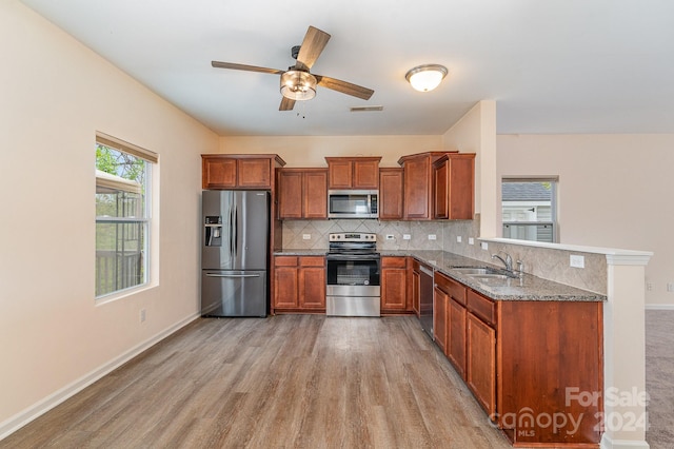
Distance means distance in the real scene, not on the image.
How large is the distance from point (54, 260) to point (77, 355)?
0.78 meters

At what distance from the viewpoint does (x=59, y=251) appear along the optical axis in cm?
215

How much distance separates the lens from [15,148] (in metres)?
1.88

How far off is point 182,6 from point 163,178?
6.46 ft

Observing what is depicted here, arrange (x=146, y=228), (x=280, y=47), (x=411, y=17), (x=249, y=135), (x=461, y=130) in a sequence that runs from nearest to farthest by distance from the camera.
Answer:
1. (x=411, y=17)
2. (x=280, y=47)
3. (x=146, y=228)
4. (x=461, y=130)
5. (x=249, y=135)

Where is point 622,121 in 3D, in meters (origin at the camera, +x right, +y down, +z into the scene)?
(3.91, -1.41, 4.04)

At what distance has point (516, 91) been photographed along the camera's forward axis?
3.13 metres

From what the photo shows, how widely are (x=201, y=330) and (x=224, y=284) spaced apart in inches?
26.4

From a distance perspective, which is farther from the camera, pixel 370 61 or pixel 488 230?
pixel 488 230

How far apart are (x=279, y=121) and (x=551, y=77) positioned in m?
3.15

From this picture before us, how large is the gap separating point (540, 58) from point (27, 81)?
12.6 ft

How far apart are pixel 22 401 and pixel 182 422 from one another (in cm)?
103

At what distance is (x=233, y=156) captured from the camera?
4258 millimetres

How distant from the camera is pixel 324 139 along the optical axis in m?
4.88

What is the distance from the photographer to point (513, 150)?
15.5 feet

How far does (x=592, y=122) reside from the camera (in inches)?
161

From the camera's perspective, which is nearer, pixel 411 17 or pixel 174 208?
pixel 411 17

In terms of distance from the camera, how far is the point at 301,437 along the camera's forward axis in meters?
1.82

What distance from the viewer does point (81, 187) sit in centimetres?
234

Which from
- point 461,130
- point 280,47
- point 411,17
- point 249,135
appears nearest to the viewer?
point 411,17

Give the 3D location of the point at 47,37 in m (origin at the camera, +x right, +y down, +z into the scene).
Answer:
(-2.03, -1.31, 2.07)

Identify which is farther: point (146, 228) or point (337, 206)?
point (337, 206)

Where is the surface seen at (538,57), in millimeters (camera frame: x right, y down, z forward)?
(1706, -1412, 2494)
